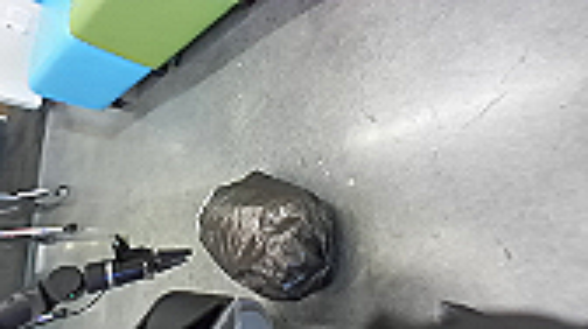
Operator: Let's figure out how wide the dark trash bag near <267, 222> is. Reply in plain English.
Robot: That'd be about 13.8in.
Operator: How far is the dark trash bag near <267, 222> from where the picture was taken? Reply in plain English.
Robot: Close to 27.4in.
